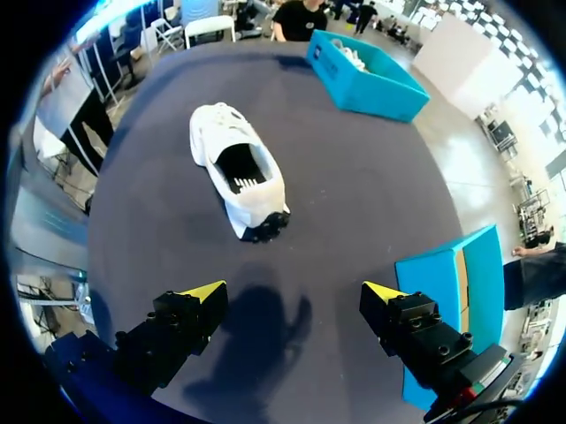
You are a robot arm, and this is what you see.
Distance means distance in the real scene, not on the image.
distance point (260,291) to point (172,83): 25.8 inches.
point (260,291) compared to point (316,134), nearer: Point (260,291).
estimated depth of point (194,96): 14.6 inches.
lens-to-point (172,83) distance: 15.1 inches.
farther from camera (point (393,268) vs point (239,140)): Point (393,268).
